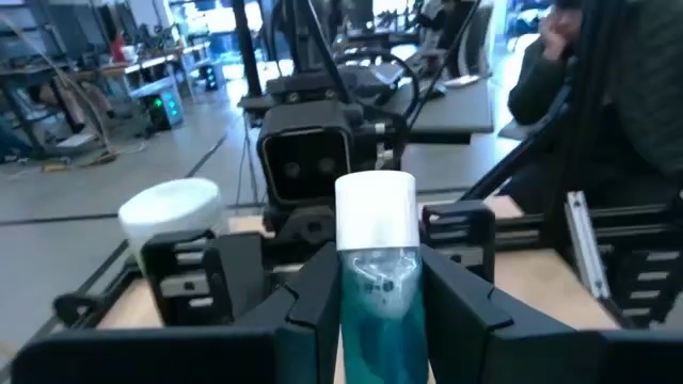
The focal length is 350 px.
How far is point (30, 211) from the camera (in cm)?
284.5
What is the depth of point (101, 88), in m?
3.828
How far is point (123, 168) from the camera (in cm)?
353.1
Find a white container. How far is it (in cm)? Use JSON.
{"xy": [178, 206], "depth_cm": 37.1}
